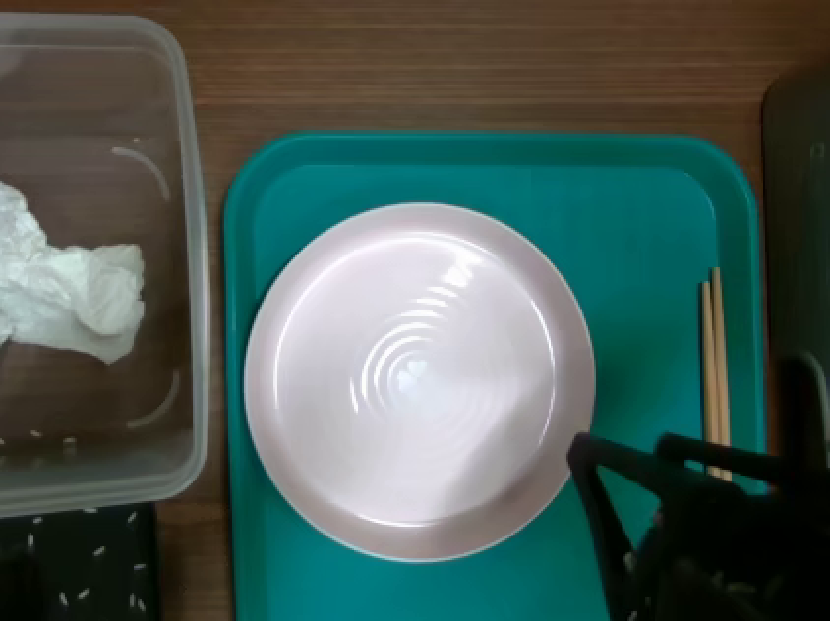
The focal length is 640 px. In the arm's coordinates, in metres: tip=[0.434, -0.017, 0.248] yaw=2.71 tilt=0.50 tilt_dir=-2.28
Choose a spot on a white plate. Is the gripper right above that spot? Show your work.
White plate: at (421, 356)
Going straight down, the gripper lands at: (284, 434)
Offset right in the picture ≈ 0.075 m
Offset up in the picture ≈ 0.041 m
Picture right, in the arm's axes = (cos(yaw), sin(yaw)) = (cos(2.71), sin(2.71)) = (-0.908, 0.418)
Picture up, in the arm's axes = (-sin(yaw), cos(yaw)) = (-0.418, -0.908)
Move = offset right × picture right + offset up × picture up = 0.075 × (-0.908, 0.418) + 0.041 × (-0.418, -0.908) = (-0.085, -0.006) m
Target = tip + move = (0.434, -0.017) + (-0.085, -0.006) = (0.349, -0.023) m
Distance to move = √((-0.085)² + (-0.006)²) = 0.085 m
Lined up (within 0.02 m)? 0.085 ≥ 0.02, so no
